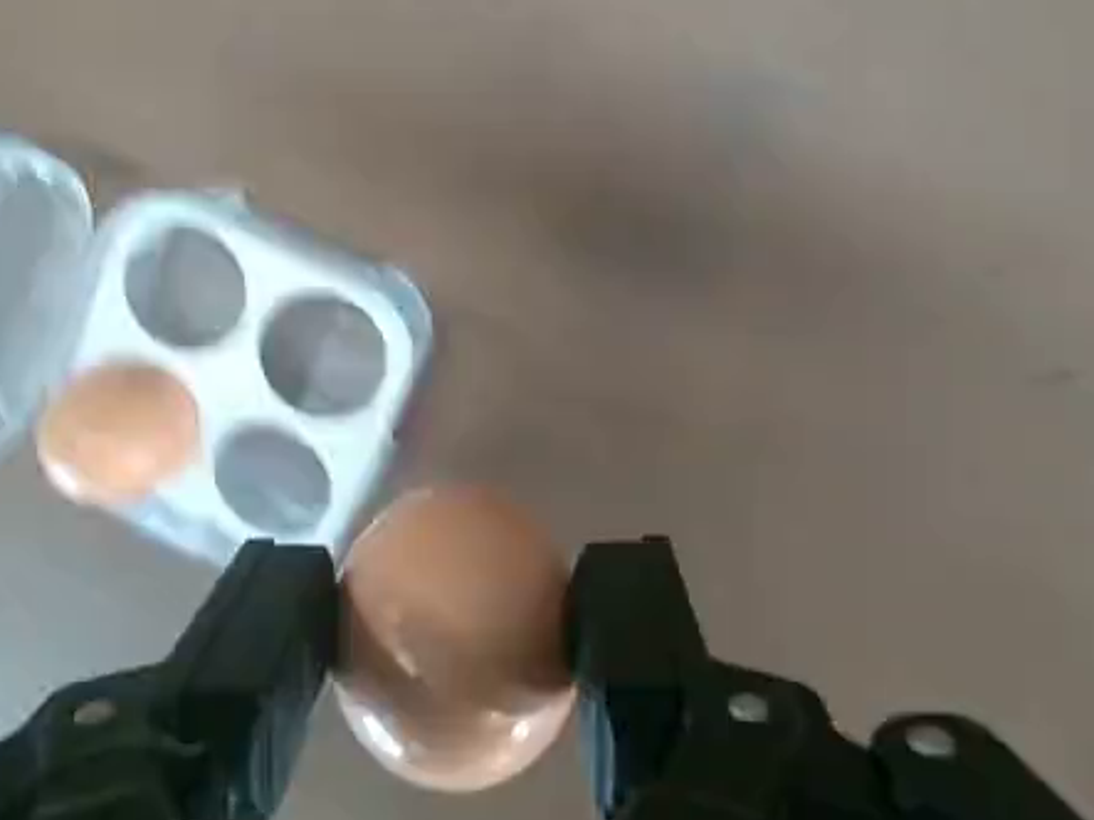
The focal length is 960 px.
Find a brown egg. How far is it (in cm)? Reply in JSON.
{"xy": [453, 685], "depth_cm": 12.3}
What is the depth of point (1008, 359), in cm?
28.2
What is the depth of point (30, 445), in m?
0.34
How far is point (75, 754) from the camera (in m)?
0.09
